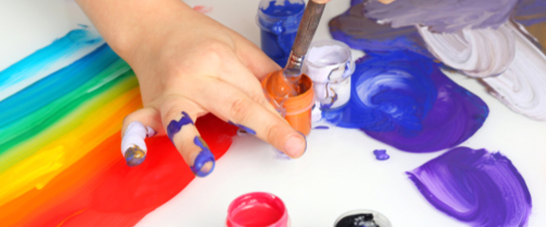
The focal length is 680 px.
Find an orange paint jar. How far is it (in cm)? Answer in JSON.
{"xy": [291, 99], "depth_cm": 36.5}
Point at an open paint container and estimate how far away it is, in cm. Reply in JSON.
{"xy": [329, 72], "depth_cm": 38.8}
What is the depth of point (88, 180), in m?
0.360
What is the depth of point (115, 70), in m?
0.427
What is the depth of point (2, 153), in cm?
37.6
